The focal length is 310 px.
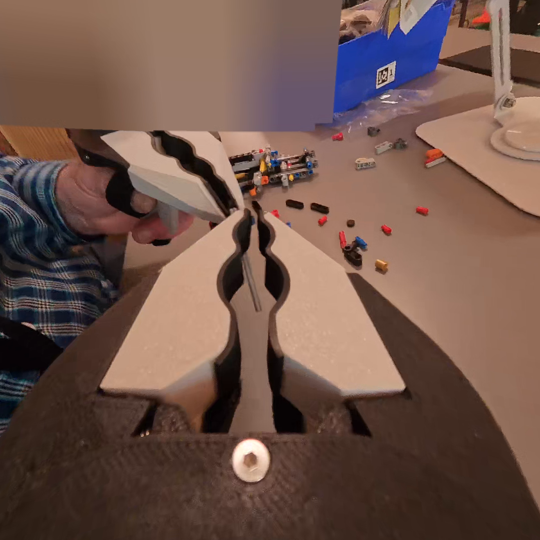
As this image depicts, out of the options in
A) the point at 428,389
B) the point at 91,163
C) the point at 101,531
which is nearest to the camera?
the point at 101,531

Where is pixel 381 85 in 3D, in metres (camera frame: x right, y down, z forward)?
(0.184, -0.311, 0.510)

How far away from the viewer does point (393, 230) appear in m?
0.296

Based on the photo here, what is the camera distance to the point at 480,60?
542 mm

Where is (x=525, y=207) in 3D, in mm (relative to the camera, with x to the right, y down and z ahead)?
(219, -56, 280)

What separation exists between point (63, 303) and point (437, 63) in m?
0.682

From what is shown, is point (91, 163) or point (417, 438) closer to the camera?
point (417, 438)

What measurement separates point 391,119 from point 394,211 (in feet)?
0.688

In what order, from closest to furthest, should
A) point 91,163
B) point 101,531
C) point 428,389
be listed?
1. point 101,531
2. point 428,389
3. point 91,163

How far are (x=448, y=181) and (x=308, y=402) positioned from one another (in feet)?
1.093

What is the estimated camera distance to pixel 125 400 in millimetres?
63

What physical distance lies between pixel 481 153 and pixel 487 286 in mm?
190

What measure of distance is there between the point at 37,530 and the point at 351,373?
0.185ft

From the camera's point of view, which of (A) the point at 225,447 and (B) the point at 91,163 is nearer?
(A) the point at 225,447

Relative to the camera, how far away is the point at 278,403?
209 millimetres

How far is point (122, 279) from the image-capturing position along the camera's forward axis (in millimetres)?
321

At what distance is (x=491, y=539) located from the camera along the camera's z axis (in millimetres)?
47

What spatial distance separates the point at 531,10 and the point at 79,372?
3020 millimetres

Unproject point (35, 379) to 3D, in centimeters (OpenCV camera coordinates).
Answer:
(-13.8, 6.3, 18.4)

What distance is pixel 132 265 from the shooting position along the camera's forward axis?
0.335m

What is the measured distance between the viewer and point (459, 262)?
258mm

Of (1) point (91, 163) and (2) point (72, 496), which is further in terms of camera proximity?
(1) point (91, 163)

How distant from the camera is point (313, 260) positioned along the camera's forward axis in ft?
0.332
